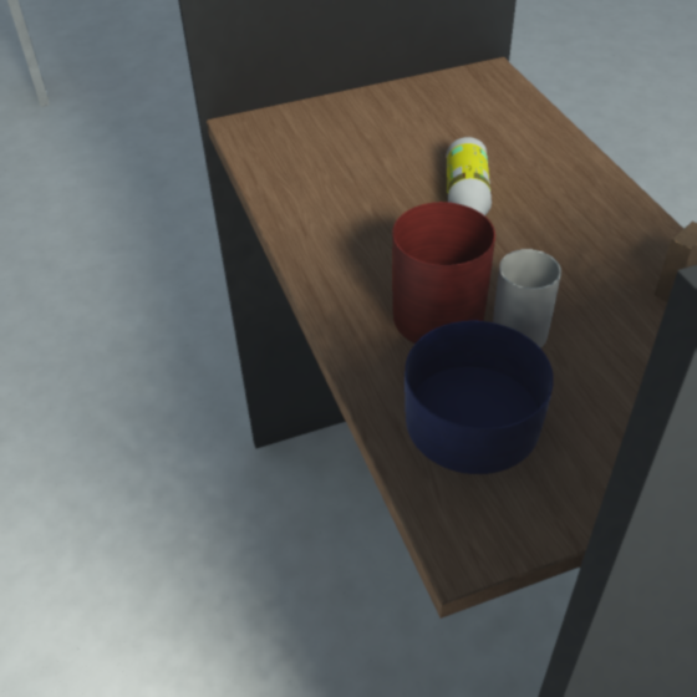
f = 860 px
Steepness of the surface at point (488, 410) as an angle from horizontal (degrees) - 0°
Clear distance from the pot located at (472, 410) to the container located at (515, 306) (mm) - 40 mm
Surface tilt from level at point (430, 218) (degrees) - 90°
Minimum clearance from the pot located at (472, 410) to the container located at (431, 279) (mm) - 33 mm
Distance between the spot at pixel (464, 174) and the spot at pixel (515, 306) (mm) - 283 mm
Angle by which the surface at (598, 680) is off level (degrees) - 90°
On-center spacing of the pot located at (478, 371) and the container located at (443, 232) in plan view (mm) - 167 mm
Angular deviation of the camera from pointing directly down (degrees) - 44°
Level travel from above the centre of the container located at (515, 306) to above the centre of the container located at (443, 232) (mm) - 101 mm
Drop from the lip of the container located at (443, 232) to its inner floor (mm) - 127 mm
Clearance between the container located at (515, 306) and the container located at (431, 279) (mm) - 9 mm
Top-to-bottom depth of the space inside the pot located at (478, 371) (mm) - 70 mm
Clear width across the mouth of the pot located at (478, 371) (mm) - 150 mm
